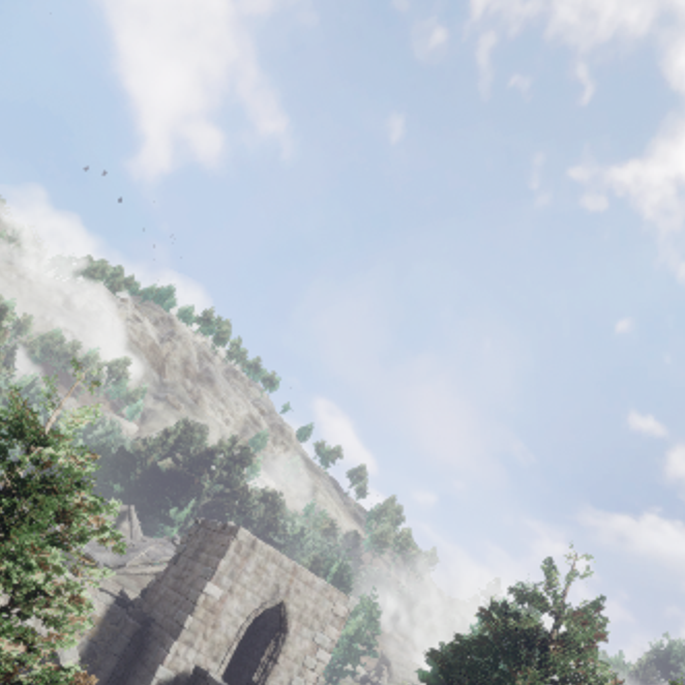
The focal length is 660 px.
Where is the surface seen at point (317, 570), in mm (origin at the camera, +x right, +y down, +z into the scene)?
(-2413, 22444, 65607)

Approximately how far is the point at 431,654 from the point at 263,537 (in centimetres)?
6080

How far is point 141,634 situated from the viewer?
24.7 metres

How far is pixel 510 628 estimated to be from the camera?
1680cm

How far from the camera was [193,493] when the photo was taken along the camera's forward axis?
59.4 meters

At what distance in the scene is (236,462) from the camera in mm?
61092

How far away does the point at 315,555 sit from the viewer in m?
66.5

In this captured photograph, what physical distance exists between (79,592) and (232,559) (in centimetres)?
1244

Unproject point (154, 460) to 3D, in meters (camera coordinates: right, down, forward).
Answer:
(-17.22, 10.87, 61.08)

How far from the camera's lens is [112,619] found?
2413 centimetres

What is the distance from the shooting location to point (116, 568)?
32438 mm

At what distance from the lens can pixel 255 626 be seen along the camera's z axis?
30039 mm

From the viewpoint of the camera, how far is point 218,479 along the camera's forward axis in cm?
6042

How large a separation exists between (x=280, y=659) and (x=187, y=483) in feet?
122

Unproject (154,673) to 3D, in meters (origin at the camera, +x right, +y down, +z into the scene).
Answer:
(-6.24, 11.01, 22.29)
